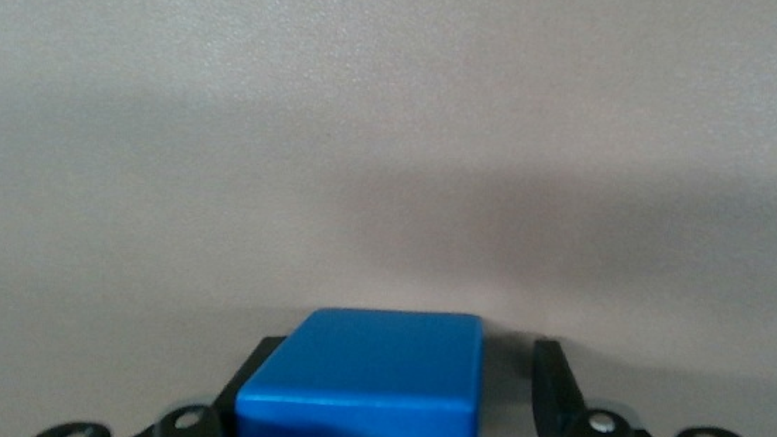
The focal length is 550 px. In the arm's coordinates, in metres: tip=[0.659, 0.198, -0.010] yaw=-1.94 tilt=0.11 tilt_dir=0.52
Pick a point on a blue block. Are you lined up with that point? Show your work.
Blue block: at (365, 402)
Spot straight below the gripper: (416, 364)
Offset right in the picture ~ -0.003 m
Offset up in the picture ~ 0.014 m (as if seen from straight overhead; perspective puts the point's pixel below the landing spot)
Picture right, in the arm's axes = (cos(yaw), sin(yaw)) = (cos(-1.94), sin(-1.94)) = (-0.361, -0.933)
Picture up, in the arm's axes = (-sin(yaw), cos(yaw)) = (0.933, -0.361)
Move = offset right * picture right + offset up * picture up = -0.003 * (-0.361, -0.933) + 0.014 * (0.933, -0.361) = (0.014, -0.002) m
New position = tip + move = (0.659, 0.198) + (0.014, -0.002) = (0.673, 0.196) m
Length of the move = sqrt(0.014**2 + (-0.002)**2) = 0.014 m
Lined up (within 0.02 m)? 0.014 < 0.02, so yes
